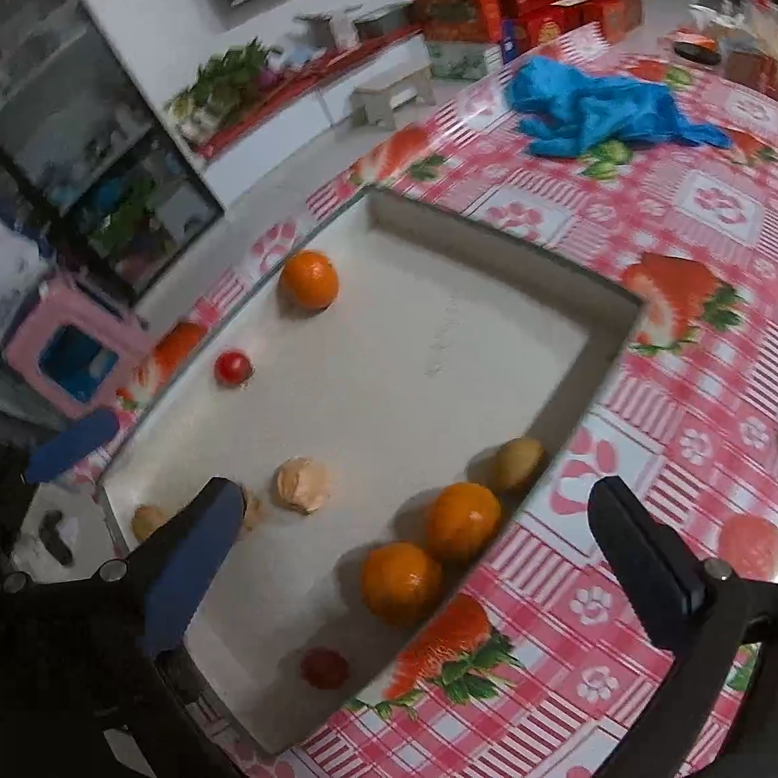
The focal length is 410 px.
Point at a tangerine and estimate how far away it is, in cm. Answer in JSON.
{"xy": [466, 513], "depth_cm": 15.6}
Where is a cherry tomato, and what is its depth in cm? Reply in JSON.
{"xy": [325, 667], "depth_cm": 14.6}
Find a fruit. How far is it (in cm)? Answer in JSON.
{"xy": [399, 576], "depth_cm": 14.8}
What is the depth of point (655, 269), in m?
0.226
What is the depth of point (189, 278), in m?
1.245
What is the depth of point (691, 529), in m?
0.152
